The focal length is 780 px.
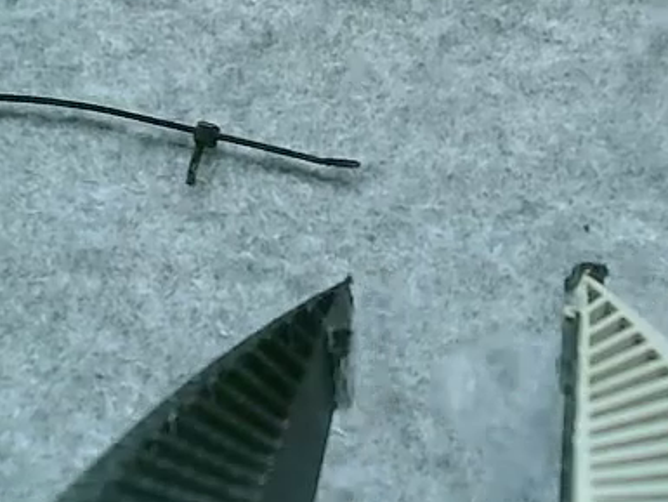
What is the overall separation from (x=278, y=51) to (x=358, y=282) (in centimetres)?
5.4

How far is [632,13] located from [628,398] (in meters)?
0.091

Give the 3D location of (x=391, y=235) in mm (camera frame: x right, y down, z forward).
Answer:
(12, -3, 163)

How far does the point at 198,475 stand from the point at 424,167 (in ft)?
0.288

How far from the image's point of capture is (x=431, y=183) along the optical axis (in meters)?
0.162

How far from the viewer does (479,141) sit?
161 millimetres

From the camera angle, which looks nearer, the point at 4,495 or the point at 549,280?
the point at 549,280

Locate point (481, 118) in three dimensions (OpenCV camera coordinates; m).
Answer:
(0.031, -0.027, 0.161)

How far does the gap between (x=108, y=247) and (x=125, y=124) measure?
0.092 ft

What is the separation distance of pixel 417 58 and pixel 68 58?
0.268ft

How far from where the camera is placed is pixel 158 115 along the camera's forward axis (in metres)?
0.177

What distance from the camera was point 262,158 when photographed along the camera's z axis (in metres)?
0.171

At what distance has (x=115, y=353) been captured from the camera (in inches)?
6.86

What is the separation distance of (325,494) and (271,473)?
0.067 metres

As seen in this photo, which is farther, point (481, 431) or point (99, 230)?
point (99, 230)

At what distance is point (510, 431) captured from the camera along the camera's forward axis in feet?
0.508

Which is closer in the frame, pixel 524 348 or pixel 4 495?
pixel 524 348

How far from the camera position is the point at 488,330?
15.7 centimetres

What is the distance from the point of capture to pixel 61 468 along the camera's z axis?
0.175 meters

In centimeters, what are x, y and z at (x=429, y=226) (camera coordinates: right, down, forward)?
(2.0, -0.5, 16.2)

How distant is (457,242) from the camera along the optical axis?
160 millimetres
